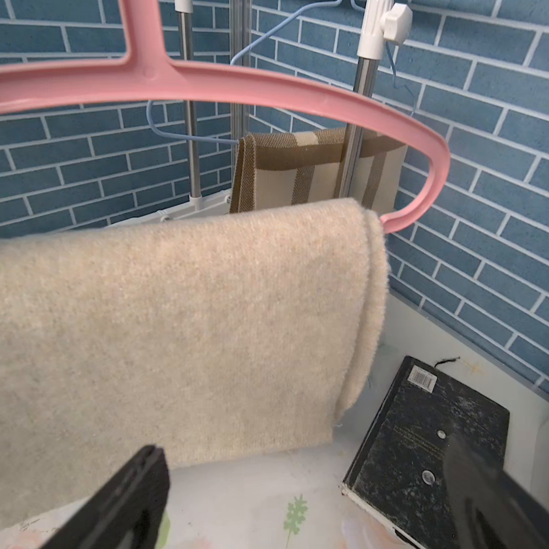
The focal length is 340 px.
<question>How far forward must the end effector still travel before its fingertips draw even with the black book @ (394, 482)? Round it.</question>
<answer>18 cm.</answer>
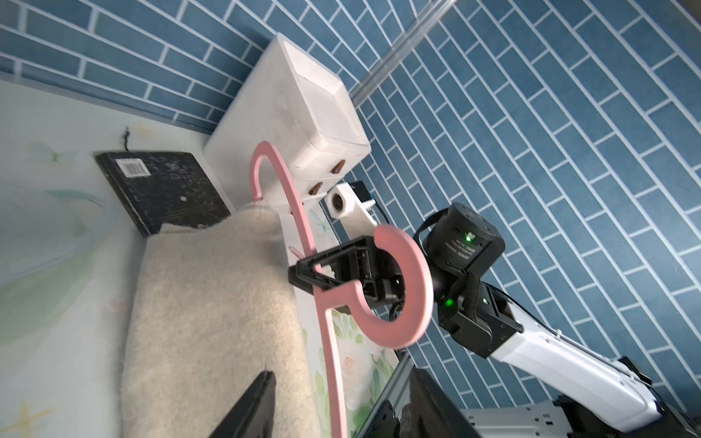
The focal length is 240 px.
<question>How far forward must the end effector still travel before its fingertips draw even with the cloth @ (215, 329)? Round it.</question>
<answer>14 cm.</answer>
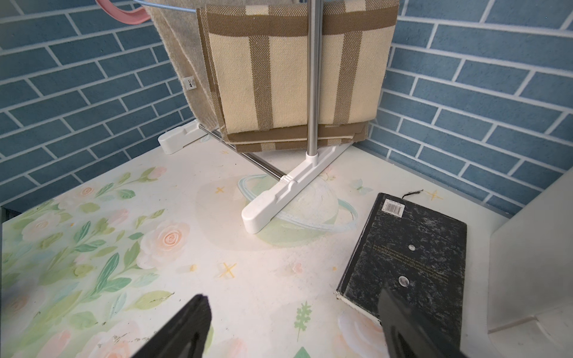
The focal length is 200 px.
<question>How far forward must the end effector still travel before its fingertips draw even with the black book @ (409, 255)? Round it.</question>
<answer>18 cm.</answer>
